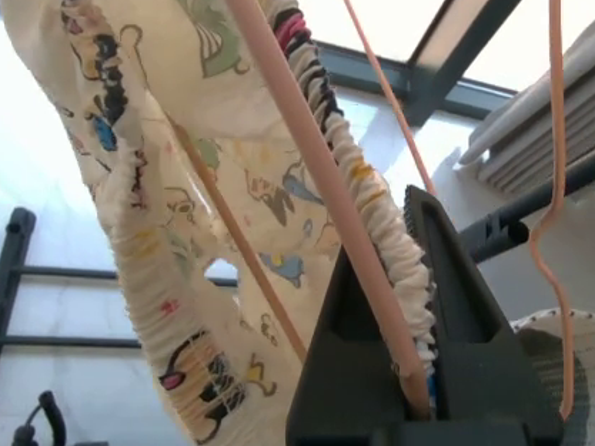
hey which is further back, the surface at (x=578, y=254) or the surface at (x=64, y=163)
surface at (x=578, y=254)
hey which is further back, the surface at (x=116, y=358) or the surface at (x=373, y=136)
surface at (x=373, y=136)
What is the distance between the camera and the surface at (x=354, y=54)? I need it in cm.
115.9
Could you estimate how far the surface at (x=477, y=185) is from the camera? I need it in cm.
118.4
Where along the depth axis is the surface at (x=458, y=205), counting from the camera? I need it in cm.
115.9
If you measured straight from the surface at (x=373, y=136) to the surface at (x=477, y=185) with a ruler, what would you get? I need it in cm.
31.4
